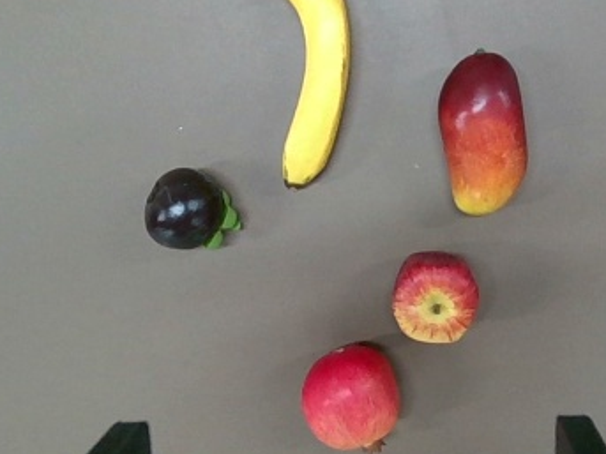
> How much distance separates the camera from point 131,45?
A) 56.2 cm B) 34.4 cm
A
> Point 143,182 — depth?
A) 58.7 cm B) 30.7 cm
A
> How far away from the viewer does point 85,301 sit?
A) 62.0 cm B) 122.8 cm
A
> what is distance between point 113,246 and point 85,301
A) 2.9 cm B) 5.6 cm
B
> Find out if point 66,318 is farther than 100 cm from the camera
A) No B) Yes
A
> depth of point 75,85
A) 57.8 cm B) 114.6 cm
A
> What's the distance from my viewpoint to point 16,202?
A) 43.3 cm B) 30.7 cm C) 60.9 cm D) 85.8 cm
C
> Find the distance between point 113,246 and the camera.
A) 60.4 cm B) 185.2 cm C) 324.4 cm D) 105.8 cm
A
